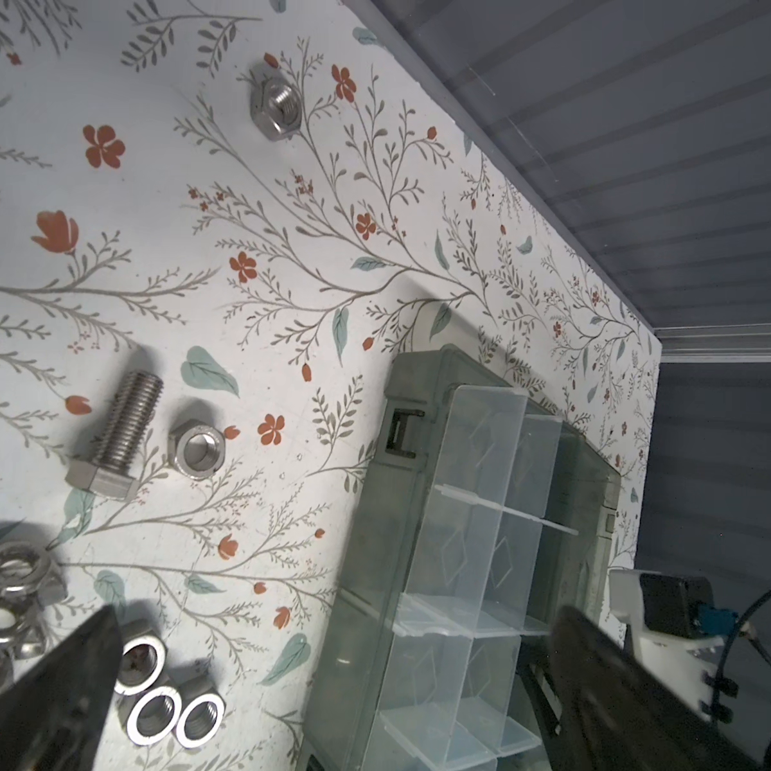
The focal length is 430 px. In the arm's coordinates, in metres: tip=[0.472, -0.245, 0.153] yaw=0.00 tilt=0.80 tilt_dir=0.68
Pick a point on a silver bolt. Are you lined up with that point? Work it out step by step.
Silver bolt: pixel (101, 475)
Where the gripper would land, going straight down: (148, 506)
Offset right in the image ≈ -0.024 m
Offset up in the image ≈ 0.020 m
Image right, in the arm's axes = (cos(yaw), sin(yaw)) = (cos(0.00), sin(0.00)) = (1.000, 0.000)
Image up, in the arm's axes = (-sin(yaw), cos(yaw)) = (0.000, 1.000)
Move = offset right * image right + offset up * image up = -0.024 * (1.000, 0.000) + 0.020 * (0.000, 1.000) = (-0.024, 0.020) m
Goal = tip + move = (0.472, -0.245) + (-0.024, 0.020) = (0.448, -0.225) m
Length of the move = sqrt((-0.024)^2 + 0.020^2) = 0.031 m
Lined up (within 0.02 m)? 0.031 >= 0.02, so no
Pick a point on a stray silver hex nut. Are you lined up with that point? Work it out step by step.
Stray silver hex nut: pixel (277, 97)
Where the gripper would land, going straight down: (148, 506)
Offset right in the image ≈ 0.059 m
Offset up in the image ≈ 0.191 m
Image right, in the arm's axes = (cos(yaw), sin(yaw)) = (cos(0.00), sin(0.00)) = (1.000, 0.000)
Image up, in the arm's axes = (-sin(yaw), cos(yaw)) = (0.000, 1.000)
Move = offset right * image right + offset up * image up = 0.059 * (1.000, 0.000) + 0.191 * (0.000, 1.000) = (0.059, 0.191) m
Goal = tip + move = (0.472, -0.245) + (0.059, 0.191) = (0.531, -0.054) m
Length of the move = sqrt(0.059^2 + 0.191^2) = 0.200 m
Lined up (within 0.02 m)? 0.200 >= 0.02, so no
